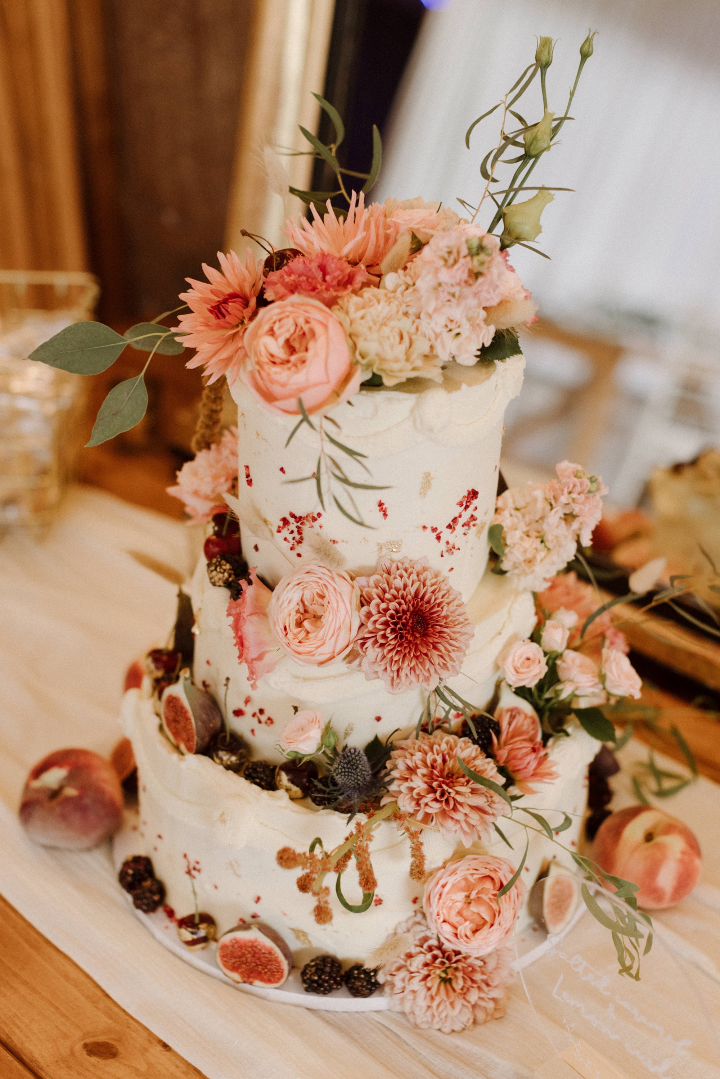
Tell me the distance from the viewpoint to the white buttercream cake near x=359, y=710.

57.2 cm

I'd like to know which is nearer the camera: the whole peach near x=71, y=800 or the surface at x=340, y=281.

the surface at x=340, y=281

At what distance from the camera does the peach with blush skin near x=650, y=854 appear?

68.7 cm

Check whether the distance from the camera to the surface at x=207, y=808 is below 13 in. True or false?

false

